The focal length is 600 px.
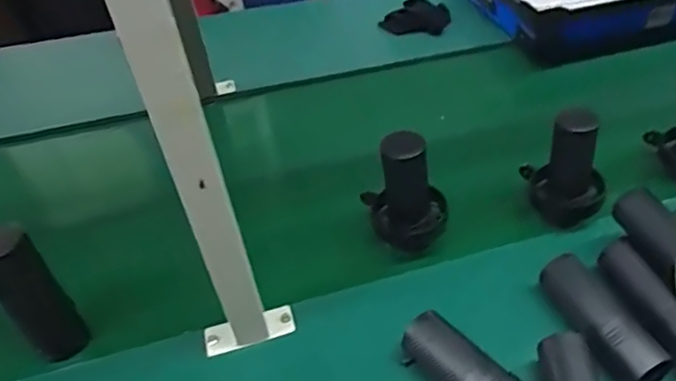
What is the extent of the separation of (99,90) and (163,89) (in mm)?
915

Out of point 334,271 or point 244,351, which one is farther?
point 334,271

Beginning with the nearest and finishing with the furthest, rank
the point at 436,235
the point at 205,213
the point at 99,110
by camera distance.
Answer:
the point at 205,213, the point at 436,235, the point at 99,110

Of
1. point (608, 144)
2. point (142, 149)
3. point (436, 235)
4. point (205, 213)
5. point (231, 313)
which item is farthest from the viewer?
point (142, 149)

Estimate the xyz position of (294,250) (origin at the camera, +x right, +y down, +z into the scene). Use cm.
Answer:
(-6.2, 8.9, 89.7)

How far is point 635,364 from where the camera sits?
574 mm

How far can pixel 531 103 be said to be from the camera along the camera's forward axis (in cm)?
101.7

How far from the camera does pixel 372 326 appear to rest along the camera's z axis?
0.689m

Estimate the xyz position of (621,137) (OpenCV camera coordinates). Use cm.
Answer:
(48.4, -9.1, 96.7)

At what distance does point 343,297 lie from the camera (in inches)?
28.63

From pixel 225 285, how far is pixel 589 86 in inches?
32.23

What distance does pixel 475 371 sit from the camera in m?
0.586

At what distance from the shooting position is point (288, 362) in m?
0.683

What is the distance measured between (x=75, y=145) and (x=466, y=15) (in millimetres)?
840

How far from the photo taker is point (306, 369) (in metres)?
0.676

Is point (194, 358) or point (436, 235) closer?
point (194, 358)

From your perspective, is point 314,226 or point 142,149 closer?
point 314,226

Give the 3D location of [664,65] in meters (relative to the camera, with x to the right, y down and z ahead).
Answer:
(0.678, -0.260, 1.166)

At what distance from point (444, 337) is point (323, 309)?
16.8cm

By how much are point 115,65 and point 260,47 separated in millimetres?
308

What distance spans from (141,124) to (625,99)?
890 millimetres

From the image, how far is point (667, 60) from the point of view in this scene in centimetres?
116.7

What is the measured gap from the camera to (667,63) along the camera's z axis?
1.164 m
